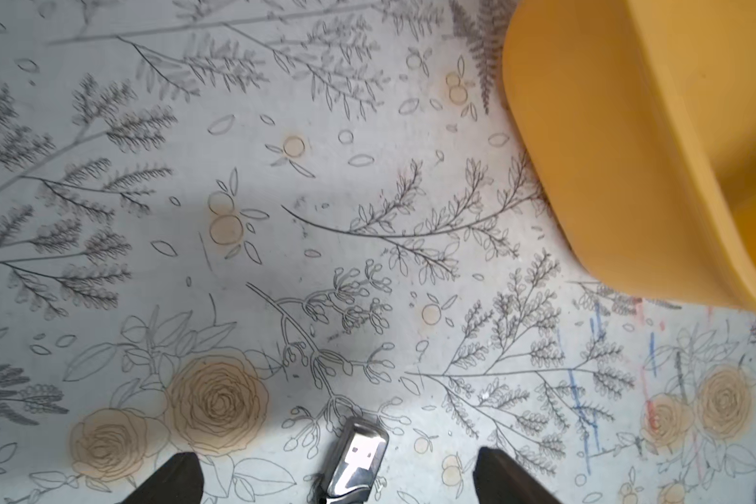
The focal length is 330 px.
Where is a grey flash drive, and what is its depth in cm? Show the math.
Position in the image: (344, 488)
Opposite edges: (320, 481), (366, 500)
Apparent size = sqrt((366 - 320)**2 + (500 - 481)**2) = 50 px
True size ~ 2.0 cm
Distance from the camera = focal length * true size / apparent size = 330 * 2.0 / 50 = 13.2 cm
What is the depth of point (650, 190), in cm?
10.3
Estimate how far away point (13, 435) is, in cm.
11.7
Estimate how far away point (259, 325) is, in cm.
13.3
